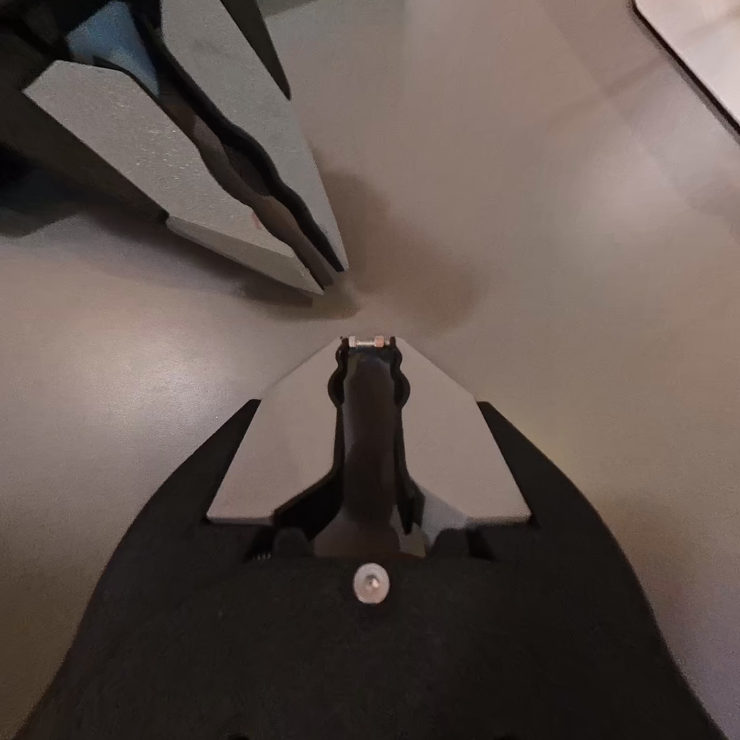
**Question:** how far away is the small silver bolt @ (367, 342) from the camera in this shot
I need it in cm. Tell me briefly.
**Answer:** 14.9 cm, roughly.

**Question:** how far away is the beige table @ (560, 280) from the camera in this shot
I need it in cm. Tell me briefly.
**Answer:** 17.3 cm, roughly.

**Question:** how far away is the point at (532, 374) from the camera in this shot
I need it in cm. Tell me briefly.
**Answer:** 16.0 cm, roughly.

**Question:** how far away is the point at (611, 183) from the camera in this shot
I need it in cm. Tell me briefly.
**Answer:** 19.0 cm, roughly.

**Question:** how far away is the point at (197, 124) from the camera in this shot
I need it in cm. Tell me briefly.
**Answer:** 18.6 cm, roughly.

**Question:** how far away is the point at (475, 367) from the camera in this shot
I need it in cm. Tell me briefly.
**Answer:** 16.0 cm, roughly.

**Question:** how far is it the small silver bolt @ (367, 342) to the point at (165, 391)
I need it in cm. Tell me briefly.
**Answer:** Looks like 10.1 cm.

